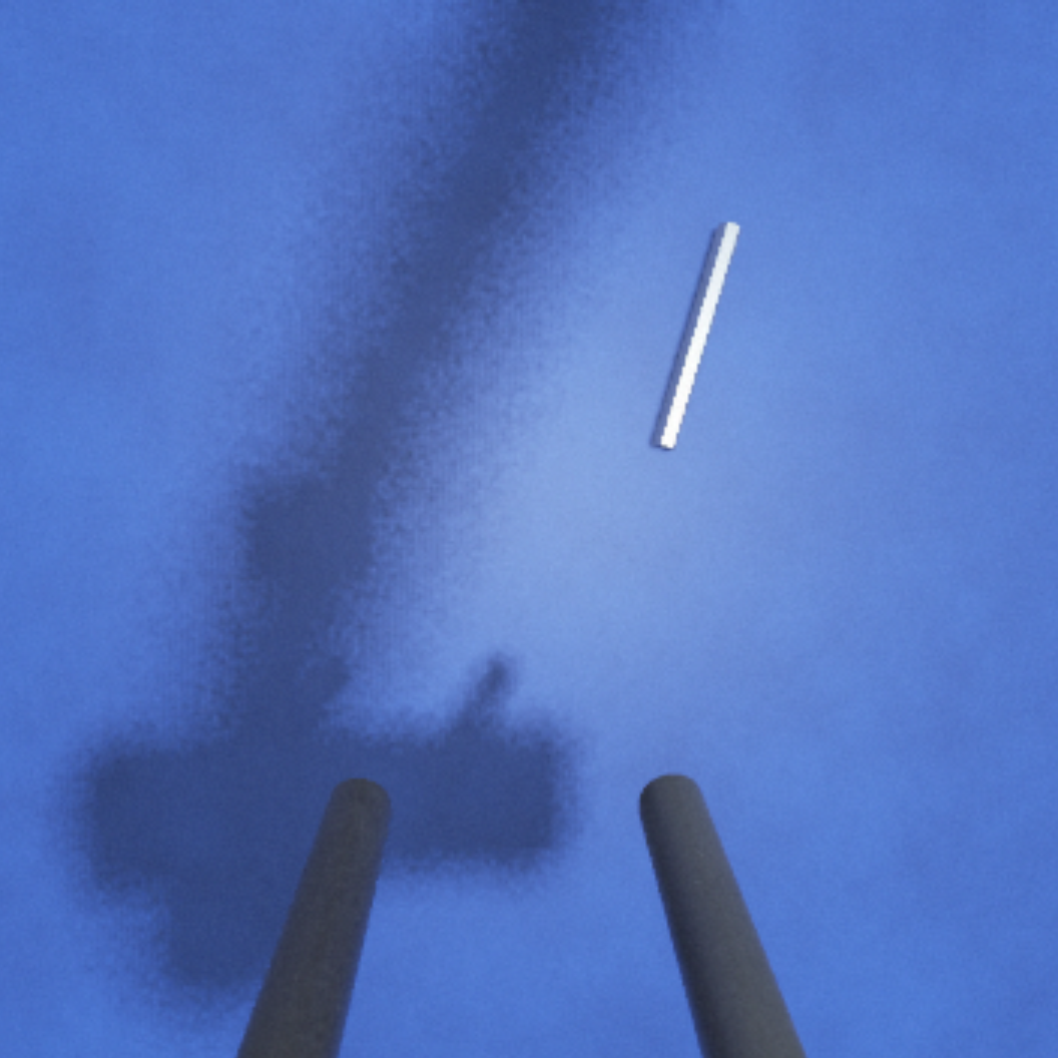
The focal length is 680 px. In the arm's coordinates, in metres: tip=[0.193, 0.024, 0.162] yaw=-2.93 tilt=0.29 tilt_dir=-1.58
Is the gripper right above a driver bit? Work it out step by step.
Driver bit: at (695, 335)
Where the gripper would land: (489, 652)
Offset right in the picture ≈ 0.067 m
Offset up in the picture ≈ 0.101 m
Picture right, in the arm's axes = (cos(yaw), sin(yaw)) = (cos(-2.93), sin(-2.93)) = (-0.978, -0.210)
Picture up, in the arm's axes = (-sin(yaw), cos(yaw)) = (0.210, -0.978)
Move = offset right · picture right + offset up · picture up = 0.067 · (-0.978, -0.210) + 0.101 · (0.210, -0.978) = (-0.044, -0.113) m
Target = tip + move = (0.193, 0.024) + (-0.044, -0.113) = (0.149, -0.089) m
Length of the move = √((-0.044)² + (-0.113)²) = 0.121 m
Lined up (within 0.02 m)? 0.121 ≥ 0.02, so no
